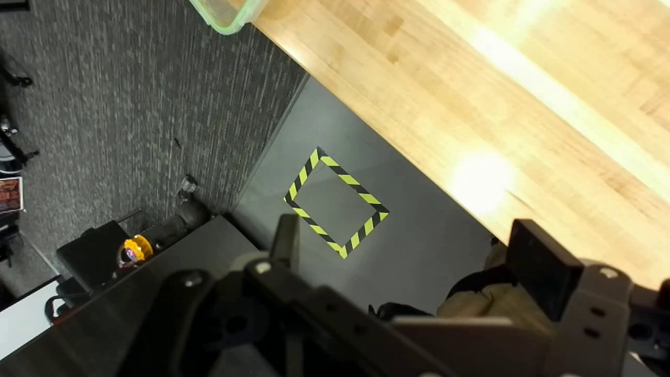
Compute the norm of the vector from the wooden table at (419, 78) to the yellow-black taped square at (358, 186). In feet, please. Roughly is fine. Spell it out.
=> Five feet.
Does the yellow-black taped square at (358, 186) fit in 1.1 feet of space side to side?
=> Nope.
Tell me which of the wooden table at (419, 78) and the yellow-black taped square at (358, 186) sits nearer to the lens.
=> The wooden table.
